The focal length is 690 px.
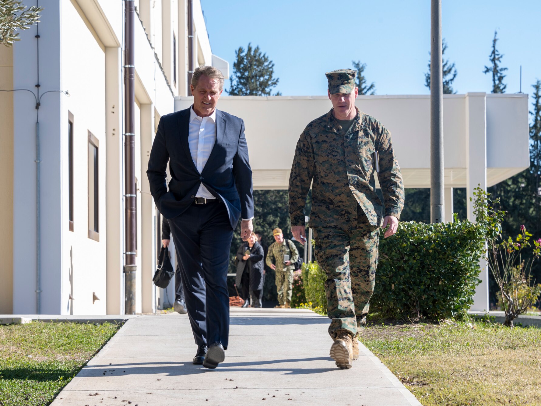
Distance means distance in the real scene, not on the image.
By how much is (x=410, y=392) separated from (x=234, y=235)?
5165 cm

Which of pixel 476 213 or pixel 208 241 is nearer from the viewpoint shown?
pixel 208 241

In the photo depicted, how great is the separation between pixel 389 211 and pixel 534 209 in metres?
43.9

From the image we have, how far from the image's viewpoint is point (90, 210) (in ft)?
40.2

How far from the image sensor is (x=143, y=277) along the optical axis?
55.8 feet

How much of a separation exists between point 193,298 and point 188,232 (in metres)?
0.47

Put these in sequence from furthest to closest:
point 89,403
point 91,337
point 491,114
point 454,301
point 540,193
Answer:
point 540,193 → point 491,114 → point 454,301 → point 91,337 → point 89,403

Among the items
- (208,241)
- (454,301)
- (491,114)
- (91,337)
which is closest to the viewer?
(208,241)

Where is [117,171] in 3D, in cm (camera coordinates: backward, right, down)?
(-1348, -299, -62)

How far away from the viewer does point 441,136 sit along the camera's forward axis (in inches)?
398

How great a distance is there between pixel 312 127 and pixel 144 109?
1251cm

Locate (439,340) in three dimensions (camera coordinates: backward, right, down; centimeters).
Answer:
(-680, 166, 135)

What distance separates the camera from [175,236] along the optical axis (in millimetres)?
4959

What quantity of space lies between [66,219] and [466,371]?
646cm

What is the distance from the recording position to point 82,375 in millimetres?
4634

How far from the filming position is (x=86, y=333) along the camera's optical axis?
23.1 ft

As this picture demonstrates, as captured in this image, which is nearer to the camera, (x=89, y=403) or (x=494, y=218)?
(x=89, y=403)

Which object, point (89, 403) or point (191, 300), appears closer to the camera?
point (89, 403)

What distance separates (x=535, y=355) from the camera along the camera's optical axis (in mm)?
5698

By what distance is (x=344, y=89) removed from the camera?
518 cm

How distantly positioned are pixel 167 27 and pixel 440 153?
1223cm

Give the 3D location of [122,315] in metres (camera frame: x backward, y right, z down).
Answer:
(-8.62, -1.85, 1.41)

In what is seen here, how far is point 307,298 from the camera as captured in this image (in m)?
16.5
